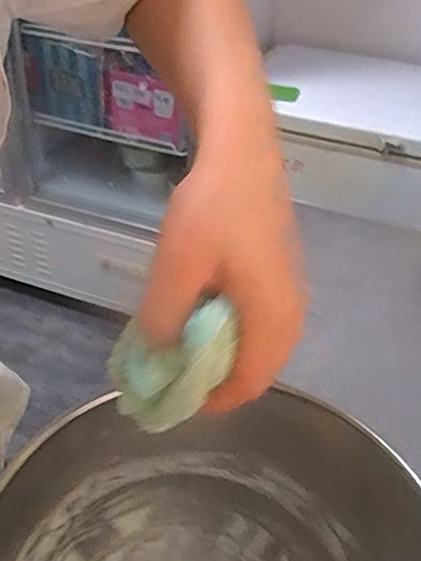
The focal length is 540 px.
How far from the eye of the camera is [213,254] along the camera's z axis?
235mm

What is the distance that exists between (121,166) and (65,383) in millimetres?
672

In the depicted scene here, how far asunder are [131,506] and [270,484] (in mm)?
103

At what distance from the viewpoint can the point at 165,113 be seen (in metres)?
1.377

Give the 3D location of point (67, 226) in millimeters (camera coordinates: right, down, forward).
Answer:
(-418, -156, 1587)

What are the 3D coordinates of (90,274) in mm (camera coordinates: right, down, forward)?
(-362, -16, 1627)

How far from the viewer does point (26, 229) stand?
1654 millimetres

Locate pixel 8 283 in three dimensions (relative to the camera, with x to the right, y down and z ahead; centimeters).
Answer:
(-64.5, 0.9, 172.9)

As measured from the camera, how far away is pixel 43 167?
1.569m

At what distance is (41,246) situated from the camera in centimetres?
166.6

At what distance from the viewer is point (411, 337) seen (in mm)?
712

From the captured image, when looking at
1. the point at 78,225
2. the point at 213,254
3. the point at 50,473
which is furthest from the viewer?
the point at 78,225

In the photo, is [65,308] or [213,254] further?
[65,308]

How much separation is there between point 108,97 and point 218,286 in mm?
1272

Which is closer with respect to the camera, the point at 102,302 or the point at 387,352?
the point at 387,352

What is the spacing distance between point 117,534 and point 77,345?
1.355 meters

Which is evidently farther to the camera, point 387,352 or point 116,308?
point 116,308

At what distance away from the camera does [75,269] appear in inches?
64.99

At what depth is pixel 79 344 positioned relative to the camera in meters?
1.693

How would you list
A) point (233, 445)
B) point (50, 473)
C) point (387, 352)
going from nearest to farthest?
point (50, 473)
point (233, 445)
point (387, 352)

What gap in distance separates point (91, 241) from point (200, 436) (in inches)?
50.19

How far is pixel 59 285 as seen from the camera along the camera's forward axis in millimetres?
1712

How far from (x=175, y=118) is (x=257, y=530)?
3.785ft
